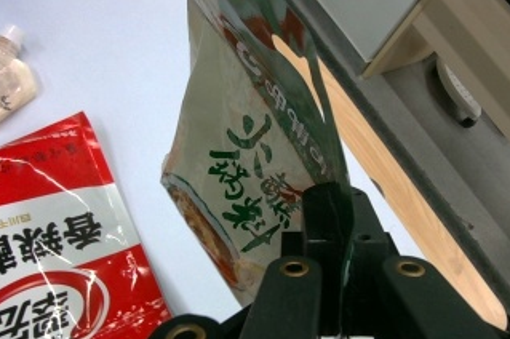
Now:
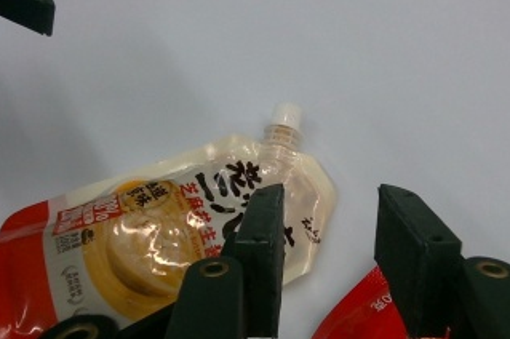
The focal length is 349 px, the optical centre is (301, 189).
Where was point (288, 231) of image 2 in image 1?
out of view
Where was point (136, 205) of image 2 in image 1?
out of view
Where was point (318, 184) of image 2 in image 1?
[24, 80]
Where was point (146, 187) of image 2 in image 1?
out of view
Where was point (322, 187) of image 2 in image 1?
[26, 82]
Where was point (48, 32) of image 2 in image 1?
out of view
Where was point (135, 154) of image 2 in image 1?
out of view
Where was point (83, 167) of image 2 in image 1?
out of view
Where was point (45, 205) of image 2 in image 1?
out of view
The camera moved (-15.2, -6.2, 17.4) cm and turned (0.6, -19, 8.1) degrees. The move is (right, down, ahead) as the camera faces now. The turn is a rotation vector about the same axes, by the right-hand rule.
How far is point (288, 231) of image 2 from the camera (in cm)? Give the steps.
Match in image 1: out of view, so can't triangulate
Estimated depth ≈ 18.3 cm
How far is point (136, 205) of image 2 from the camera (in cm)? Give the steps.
Match in image 1: out of view, so can't triangulate
Estimated depth ≈ 17.1 cm
